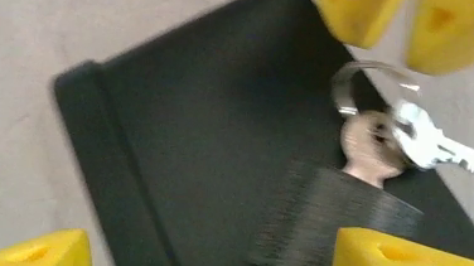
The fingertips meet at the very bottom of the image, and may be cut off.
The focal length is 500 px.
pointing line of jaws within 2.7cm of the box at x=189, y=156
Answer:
Yes.
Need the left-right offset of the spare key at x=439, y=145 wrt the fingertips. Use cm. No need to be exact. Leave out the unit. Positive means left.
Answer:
-6
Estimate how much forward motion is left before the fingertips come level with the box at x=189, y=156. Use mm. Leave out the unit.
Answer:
44
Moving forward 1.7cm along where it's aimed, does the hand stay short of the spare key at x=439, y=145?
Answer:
Yes.
